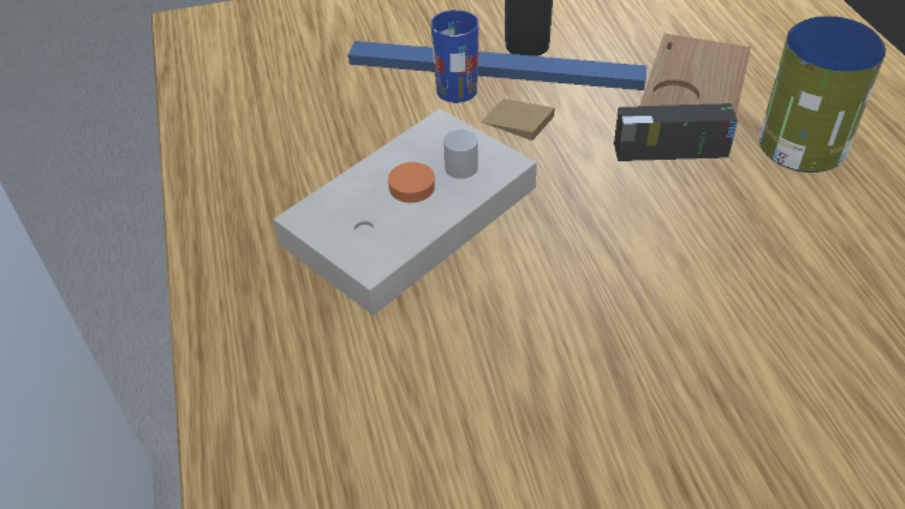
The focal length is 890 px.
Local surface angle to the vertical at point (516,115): 80°
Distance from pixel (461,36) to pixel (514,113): 8.6cm
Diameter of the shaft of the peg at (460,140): 2.7cm
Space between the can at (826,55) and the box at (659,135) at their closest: 2.9cm
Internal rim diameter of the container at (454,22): 4.1cm
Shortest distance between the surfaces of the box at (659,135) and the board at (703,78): 0.6cm
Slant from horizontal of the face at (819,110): 90°
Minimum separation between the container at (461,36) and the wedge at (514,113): 2.5cm
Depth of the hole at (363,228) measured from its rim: 0.4cm
